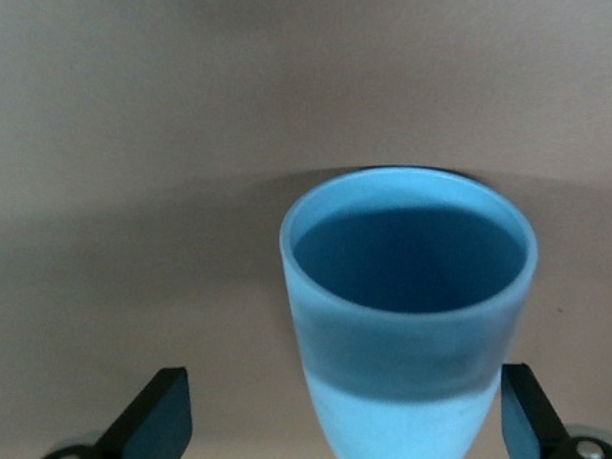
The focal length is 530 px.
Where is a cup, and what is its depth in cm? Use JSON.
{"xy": [410, 262], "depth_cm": 19.8}
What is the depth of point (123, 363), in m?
0.226
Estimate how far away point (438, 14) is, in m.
0.161
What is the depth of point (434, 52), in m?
0.166
